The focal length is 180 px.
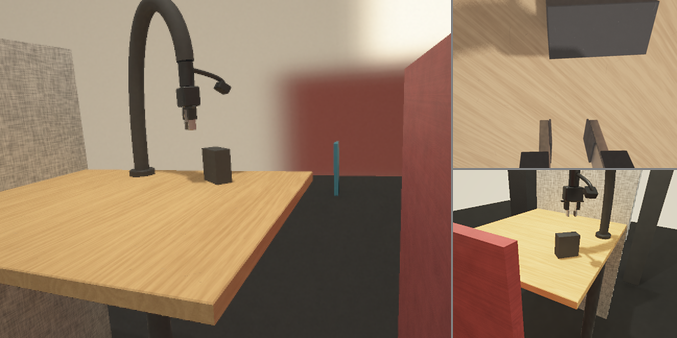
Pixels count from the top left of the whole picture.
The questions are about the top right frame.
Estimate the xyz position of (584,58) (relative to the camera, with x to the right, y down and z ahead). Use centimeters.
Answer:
(3.0, -4.0, 29.4)

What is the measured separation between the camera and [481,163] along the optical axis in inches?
16.17

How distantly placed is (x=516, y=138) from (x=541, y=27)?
0.776 ft

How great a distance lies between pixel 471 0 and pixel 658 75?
0.311 m

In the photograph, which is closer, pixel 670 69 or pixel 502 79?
pixel 502 79

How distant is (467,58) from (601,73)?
0.216 meters

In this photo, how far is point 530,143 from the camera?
15.31 inches

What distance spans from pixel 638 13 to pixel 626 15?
0.010 m

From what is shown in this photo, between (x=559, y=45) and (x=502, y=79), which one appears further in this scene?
(x=502, y=79)

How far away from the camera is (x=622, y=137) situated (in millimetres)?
406

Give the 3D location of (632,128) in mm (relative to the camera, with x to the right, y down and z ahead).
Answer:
(139, 93, 394)

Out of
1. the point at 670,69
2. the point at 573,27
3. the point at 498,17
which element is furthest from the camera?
the point at 670,69

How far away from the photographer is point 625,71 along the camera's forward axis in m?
0.315

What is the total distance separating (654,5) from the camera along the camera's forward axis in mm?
163

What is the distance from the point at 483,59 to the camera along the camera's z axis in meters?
0.276

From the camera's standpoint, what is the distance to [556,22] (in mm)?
162

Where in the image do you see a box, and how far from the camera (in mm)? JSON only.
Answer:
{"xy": [599, 28], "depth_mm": 168}

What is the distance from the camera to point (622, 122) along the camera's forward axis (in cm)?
38.1
